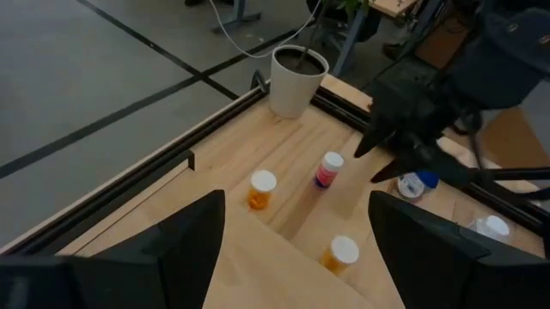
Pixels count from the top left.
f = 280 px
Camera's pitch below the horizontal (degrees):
45 deg
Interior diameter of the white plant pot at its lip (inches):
5 inches
